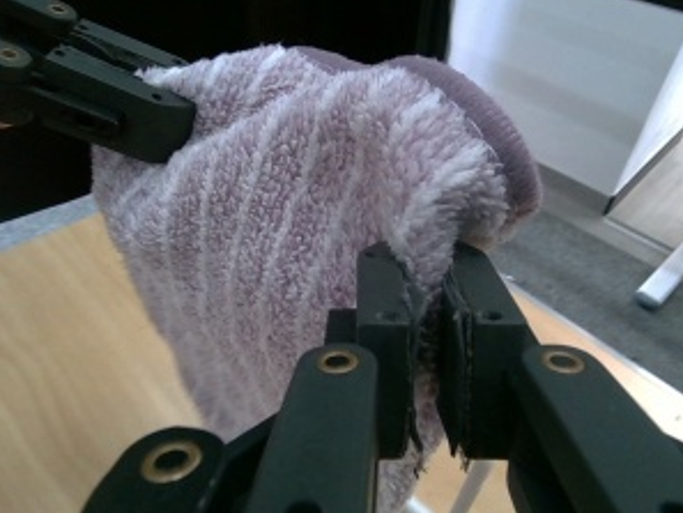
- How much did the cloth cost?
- Can't tell from the photo
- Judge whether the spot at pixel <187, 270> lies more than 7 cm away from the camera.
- Yes.
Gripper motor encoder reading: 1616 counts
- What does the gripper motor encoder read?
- The gripper motor encoder reads 1616 counts.
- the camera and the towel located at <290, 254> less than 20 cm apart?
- Yes.
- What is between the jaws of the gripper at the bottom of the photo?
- Part of a pale purple striped cloth is between the jaws.
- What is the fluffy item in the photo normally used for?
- Drying or wiping things
